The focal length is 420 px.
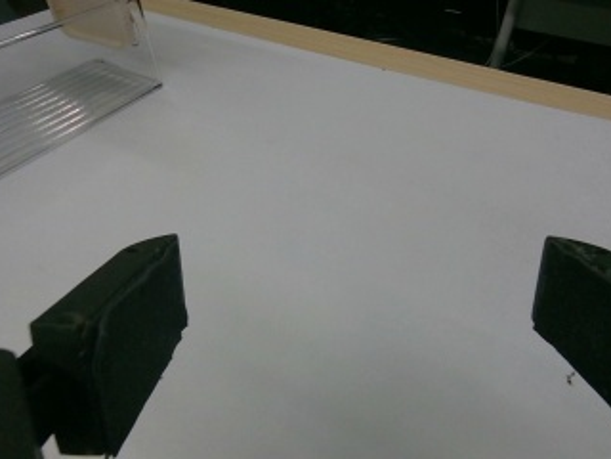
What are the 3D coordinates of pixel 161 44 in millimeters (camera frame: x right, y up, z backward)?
(-144, 184, -418)

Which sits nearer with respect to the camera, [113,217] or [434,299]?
[434,299]

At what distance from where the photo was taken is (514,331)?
0.618ft

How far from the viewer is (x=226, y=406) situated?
17.1 cm

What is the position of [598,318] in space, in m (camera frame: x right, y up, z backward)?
(0.055, -0.017, -0.076)

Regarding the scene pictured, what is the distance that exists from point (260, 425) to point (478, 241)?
14.7cm

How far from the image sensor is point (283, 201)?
255 millimetres

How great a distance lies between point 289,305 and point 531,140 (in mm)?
214

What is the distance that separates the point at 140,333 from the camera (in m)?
0.07

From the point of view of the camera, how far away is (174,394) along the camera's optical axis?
17.5cm

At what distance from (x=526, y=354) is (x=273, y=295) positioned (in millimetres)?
119

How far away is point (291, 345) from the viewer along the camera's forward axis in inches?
7.42

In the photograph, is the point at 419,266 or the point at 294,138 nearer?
the point at 419,266

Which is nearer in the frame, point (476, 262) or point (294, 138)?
point (476, 262)

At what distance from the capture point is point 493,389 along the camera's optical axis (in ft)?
0.56

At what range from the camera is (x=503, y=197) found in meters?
0.25

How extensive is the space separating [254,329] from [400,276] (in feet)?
0.26

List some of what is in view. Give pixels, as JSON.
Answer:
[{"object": "clear tray", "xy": [23, 119]}]
